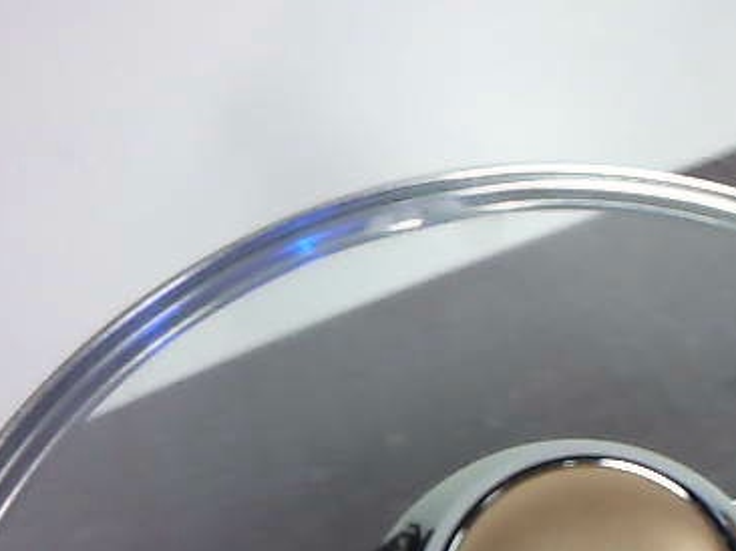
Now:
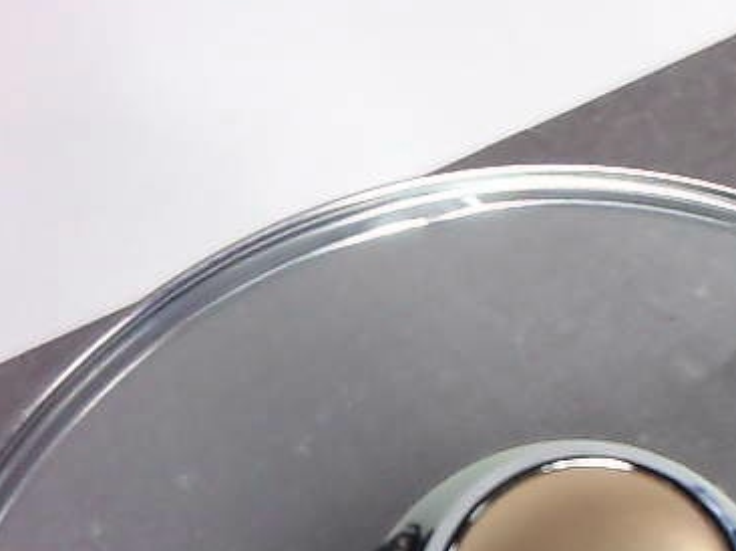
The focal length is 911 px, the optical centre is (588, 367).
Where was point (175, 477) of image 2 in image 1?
[398, 434]
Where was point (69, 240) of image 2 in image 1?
hidden
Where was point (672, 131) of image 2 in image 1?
out of view
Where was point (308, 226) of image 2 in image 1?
moved
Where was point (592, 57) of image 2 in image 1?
out of view
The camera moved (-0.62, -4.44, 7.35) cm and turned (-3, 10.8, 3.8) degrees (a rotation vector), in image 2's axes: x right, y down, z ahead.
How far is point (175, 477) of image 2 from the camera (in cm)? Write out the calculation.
Match in image 1: (398, 434)
Lens distortion: small
Corrected for the turn = (398, 434) rotated by (3, -10.8, -3.8) degrees = (214, 408)
Disparity in y = 408 − 477 = -69 px
Pixels from centre = 408 − 367 = 41 px
Depth = (focal length × move down − pixels from centre × move ahead) ÷ disparity = (911 × (-4.44) − 41 × 7.35) ÷ (-69) = (-4044.84 − 301.35) ÷ (-69) = -4346.19 ÷ (-69) = 63.0 cm
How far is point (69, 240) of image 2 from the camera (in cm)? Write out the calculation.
Match in image 1: hidden, so can't triangulate
Estimated depth ≈ 67.2 cm
